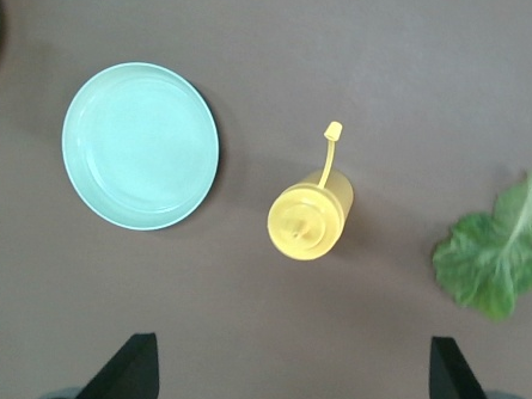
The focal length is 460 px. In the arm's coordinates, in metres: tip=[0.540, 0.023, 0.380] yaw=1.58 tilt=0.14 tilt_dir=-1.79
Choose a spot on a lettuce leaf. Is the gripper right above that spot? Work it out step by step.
Lettuce leaf: at (496, 251)
Going straight down, the gripper lands at: (362, 203)
Offset right in the image ~ 0.150 m
Offset up in the image ~ -0.051 m
Image right, in the arm's axes = (cos(yaw), sin(yaw)) = (cos(1.58), sin(1.58)) = (-0.009, 1.000)
Image up, in the arm's axes = (-sin(yaw), cos(yaw)) = (-1.000, -0.009)
Move = offset right * image right + offset up * image up = 0.150 * (-0.009, 1.000) + (-0.051) * (-1.000, -0.009) = (0.050, 0.150) m
Target = tip + move = (0.540, 0.023) + (0.050, 0.150) = (0.590, 0.173) m
Distance to move = sqrt(0.050**2 + 0.150**2) = 0.158 m
Lined up (within 0.02 m)? 0.158 >= 0.02, so no
